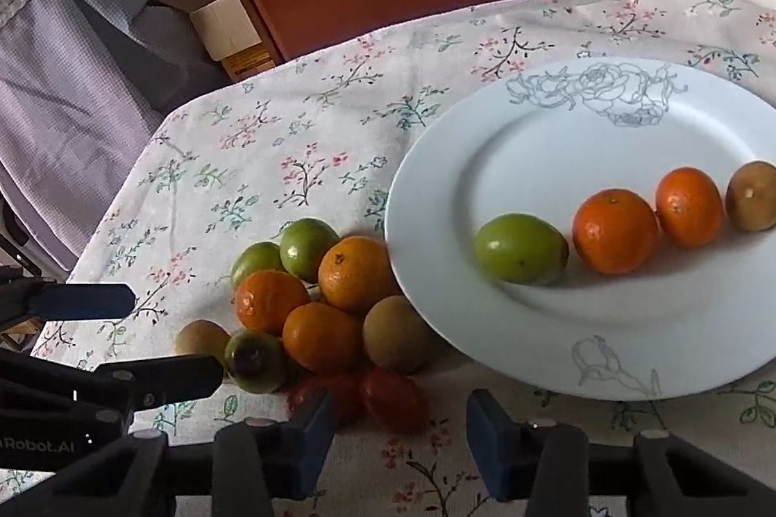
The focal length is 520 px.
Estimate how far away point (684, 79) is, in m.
0.233
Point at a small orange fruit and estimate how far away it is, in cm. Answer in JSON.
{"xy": [614, 233], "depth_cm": 17.4}
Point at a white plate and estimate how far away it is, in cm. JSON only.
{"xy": [537, 142], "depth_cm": 24.8}
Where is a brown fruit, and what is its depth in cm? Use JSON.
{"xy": [757, 186], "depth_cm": 16.2}
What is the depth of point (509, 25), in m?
0.324
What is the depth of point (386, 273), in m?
0.212
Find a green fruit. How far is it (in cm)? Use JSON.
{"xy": [518, 248], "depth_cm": 18.4}
